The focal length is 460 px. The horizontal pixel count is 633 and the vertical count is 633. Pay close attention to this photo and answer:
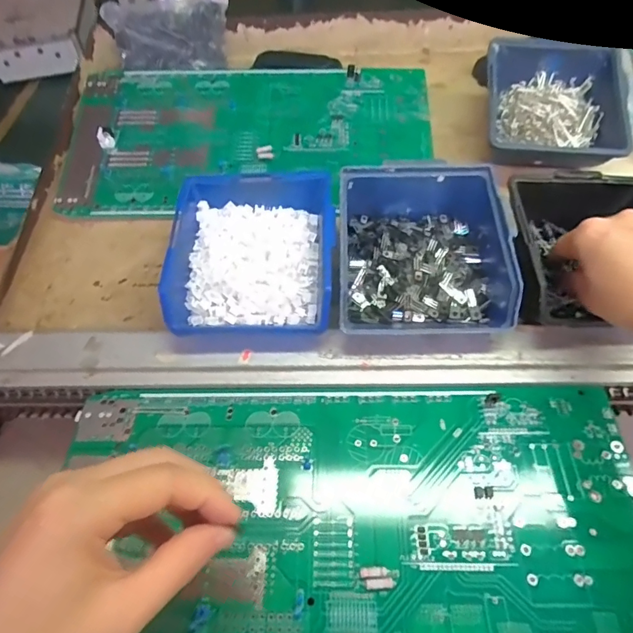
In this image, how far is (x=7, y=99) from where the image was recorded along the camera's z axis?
171.7 centimetres

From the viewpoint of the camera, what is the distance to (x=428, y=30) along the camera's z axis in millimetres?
546

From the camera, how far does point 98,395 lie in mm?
339

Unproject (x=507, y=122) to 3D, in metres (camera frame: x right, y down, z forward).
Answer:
(0.182, -0.185, 0.440)

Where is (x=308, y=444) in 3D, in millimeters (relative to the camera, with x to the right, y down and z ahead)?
(-5, 85, 308)

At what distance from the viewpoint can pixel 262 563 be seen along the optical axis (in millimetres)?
269

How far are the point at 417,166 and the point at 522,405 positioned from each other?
19.4 centimetres

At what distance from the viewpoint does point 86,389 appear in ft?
1.127

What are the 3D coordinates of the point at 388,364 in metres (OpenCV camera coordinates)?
(0.051, 0.034, 0.331)

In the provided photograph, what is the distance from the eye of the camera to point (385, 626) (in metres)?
0.247

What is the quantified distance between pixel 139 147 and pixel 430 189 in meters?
0.282

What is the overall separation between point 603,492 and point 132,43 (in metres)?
0.596

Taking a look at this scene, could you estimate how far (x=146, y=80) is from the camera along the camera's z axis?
0.480m

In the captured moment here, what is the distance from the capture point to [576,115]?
1.450 ft

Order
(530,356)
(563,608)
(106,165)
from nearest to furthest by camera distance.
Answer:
(563,608) < (530,356) < (106,165)

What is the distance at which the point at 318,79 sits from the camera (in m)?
0.479

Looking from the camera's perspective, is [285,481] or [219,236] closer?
[285,481]

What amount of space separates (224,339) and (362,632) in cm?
20.2

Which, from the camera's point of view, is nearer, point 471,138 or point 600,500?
point 600,500

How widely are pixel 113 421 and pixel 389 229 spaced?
0.260 metres

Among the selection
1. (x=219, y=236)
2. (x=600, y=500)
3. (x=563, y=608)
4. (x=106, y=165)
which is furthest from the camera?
(x=106, y=165)

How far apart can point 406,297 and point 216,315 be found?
146 mm

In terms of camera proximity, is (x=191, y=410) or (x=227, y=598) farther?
(x=191, y=410)
